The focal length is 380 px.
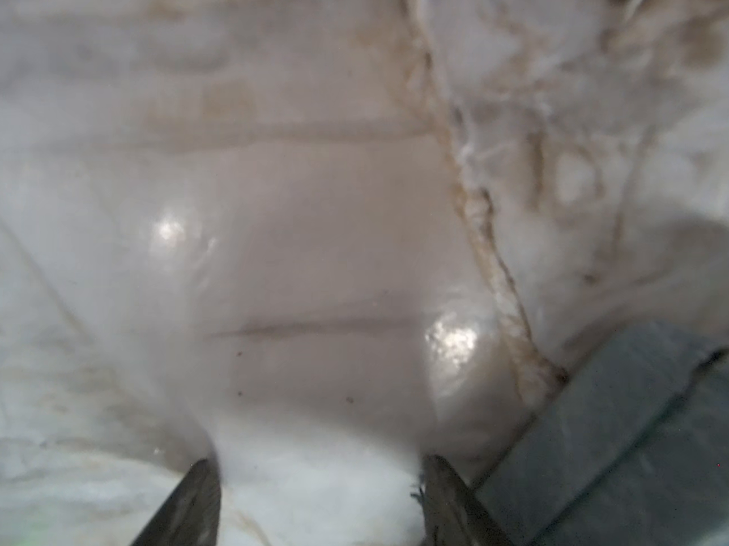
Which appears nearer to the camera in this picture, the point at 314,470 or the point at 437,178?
the point at 437,178

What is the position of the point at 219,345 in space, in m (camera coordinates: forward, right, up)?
(0.076, -0.030, -0.014)

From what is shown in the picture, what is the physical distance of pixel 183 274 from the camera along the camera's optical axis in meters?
0.07

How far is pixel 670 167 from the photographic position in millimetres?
68

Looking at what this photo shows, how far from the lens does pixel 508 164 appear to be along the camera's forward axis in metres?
0.07

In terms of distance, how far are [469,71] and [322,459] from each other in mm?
83

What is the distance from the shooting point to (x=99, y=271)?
0.07 m

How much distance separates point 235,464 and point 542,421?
0.07m

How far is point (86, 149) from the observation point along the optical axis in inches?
2.23

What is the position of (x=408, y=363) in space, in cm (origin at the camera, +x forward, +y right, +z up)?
(8.2, 0.9, -1.8)

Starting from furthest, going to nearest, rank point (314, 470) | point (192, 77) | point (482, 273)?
1. point (314, 470)
2. point (482, 273)
3. point (192, 77)

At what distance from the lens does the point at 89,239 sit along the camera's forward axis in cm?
6.3

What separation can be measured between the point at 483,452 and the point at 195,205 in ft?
0.27

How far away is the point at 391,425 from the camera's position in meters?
0.09

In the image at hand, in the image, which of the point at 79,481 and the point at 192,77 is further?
the point at 79,481

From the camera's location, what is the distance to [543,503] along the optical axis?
0.266 feet

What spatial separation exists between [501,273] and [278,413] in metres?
0.06

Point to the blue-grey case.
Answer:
(668, 465)
